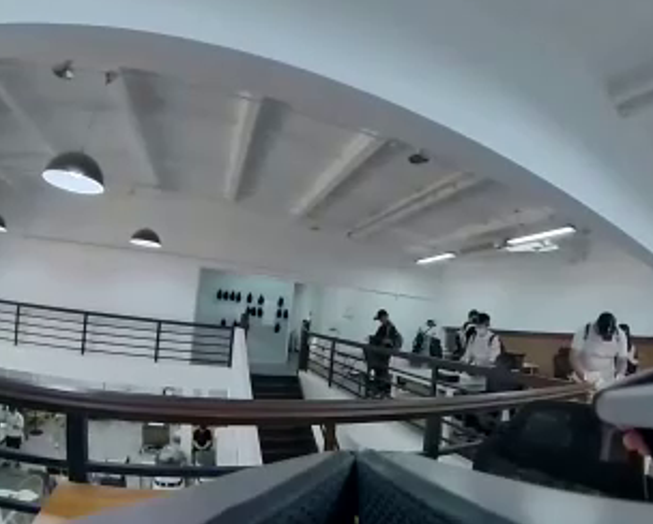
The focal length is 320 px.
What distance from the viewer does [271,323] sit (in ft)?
22.325

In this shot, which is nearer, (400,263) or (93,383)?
(93,383)

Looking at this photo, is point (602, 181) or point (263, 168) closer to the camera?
point (602, 181)

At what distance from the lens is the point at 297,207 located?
6.137 meters

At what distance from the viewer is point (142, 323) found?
5.375 m

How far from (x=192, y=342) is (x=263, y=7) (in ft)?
18.597

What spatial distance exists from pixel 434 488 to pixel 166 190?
633.1 centimetres

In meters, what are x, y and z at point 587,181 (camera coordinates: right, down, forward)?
(1.890, -0.644, 1.945)

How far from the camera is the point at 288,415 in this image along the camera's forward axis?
3.237 ft

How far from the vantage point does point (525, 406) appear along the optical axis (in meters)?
0.644

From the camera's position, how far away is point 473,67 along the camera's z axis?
1.598m

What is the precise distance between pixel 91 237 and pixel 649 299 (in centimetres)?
941.2

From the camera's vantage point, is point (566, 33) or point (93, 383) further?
point (93, 383)

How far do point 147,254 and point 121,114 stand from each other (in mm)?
2798

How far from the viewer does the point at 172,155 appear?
455.8 cm

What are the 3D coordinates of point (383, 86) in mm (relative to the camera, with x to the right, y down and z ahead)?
(227, -741, 1282)

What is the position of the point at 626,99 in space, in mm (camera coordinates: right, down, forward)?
(2754, -1633, 2201)

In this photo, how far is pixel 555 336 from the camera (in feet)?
15.819

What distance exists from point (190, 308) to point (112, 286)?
56.89 inches

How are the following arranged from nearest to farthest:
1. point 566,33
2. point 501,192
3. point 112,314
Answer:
point 566,33 < point 501,192 < point 112,314

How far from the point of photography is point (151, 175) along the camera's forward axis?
4982 mm

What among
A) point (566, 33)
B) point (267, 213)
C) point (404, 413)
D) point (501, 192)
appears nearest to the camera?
point (404, 413)

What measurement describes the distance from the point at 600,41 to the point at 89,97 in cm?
495.7
